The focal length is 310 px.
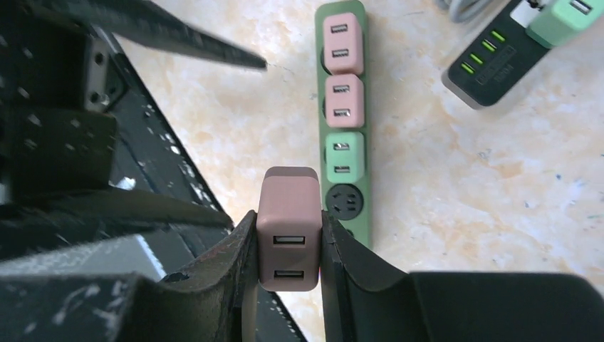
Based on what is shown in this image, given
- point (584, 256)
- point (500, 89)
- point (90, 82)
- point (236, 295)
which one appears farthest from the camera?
point (584, 256)

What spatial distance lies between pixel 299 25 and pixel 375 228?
8.81 inches

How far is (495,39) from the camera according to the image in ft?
0.80

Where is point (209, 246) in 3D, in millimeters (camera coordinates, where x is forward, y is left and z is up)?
(382, 115, -92)

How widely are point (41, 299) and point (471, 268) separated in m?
0.34

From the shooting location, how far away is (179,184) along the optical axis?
1.257ft

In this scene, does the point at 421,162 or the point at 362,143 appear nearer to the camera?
the point at 362,143

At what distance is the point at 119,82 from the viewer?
384 millimetres

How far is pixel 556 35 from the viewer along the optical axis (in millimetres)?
209

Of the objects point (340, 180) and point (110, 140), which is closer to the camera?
point (110, 140)

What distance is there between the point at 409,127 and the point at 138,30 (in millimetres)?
245

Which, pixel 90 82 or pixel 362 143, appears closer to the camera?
pixel 90 82

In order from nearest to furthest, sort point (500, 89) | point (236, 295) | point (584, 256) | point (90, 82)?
point (236, 295)
point (90, 82)
point (500, 89)
point (584, 256)

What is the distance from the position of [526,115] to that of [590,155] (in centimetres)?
6.0

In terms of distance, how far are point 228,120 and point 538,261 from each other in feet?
1.12

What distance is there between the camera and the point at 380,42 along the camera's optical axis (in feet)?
0.97

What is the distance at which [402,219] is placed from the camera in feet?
1.02

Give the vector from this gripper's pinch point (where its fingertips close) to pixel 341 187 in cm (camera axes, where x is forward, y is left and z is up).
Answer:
(14.4, -4.1, 0.7)

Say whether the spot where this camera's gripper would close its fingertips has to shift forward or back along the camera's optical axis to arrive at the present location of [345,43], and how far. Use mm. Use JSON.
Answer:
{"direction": "forward", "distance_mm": 81}

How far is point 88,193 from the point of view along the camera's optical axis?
0.15 metres

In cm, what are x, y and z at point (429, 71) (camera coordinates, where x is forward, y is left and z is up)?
(28.6, -11.9, 9.5)

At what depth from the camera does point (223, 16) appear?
1.110ft

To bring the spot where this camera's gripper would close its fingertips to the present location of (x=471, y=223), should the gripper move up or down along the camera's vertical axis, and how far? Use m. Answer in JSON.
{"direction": "down", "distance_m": 0.028}

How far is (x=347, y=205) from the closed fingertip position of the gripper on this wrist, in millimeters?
152

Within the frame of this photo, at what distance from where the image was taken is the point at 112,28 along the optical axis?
4.79 inches

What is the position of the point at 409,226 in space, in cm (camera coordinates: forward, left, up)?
(31.0, -10.8, -5.4)

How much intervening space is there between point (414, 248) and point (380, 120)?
13.3cm
